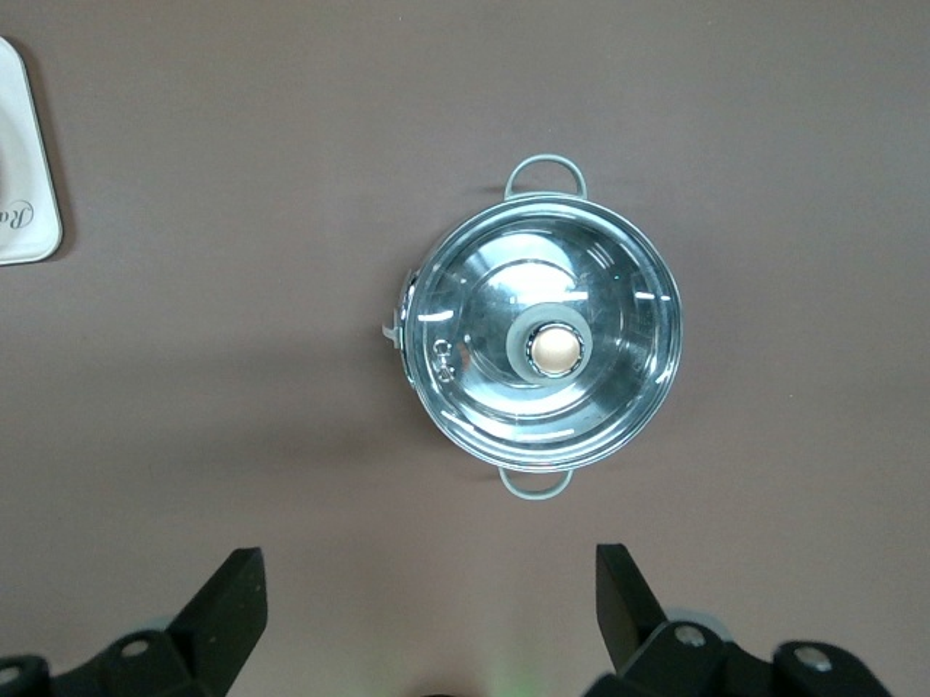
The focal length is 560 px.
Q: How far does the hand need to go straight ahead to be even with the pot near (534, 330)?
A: Approx. 11.0 inches.
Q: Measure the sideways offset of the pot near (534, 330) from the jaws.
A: 2.5 inches right.
